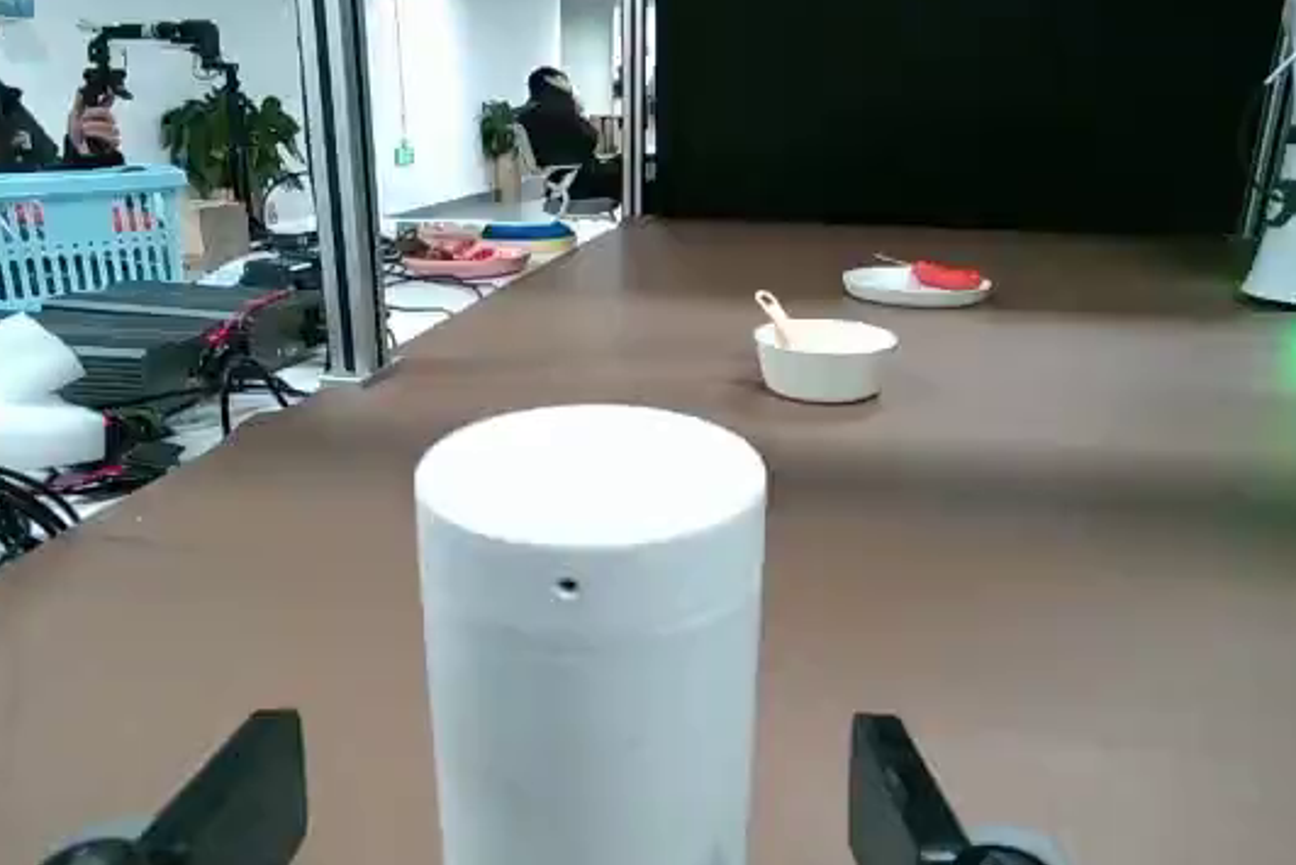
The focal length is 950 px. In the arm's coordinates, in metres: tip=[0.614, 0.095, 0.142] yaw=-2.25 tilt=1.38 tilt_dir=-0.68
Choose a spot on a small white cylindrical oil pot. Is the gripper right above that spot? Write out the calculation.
Small white cylindrical oil pot: at (593, 702)
Where the gripper would land: (582, 726)
Gap right in the image ≈ 0.002 m
Gap up in the image ≈ -0.012 m, after correcting for the viewing angle (in raw pixels, the point is above the landing spot)
Image right, in the arm's axes = (cos(yaw), sin(yaw)) = (cos(-2.25), sin(-2.25)) = (-0.628, -0.778)
Image up, in the arm's axes = (-sin(yaw), cos(yaw)) = (0.778, -0.628)
Move = gap right * image right + gap up * image up = 0.002 * (-0.628, -0.778) + (-0.012) * (0.778, -0.628) = (-0.011, 0.006) m
Target = tip + move = (0.614, 0.095) + (-0.011, 0.006) = (0.603, 0.101) m
Distance to move = sqrt((-0.011)^2 + 0.006^2) = 0.013 m
Lined up (within 0.02 m)? 0.013 < 0.02, so yes
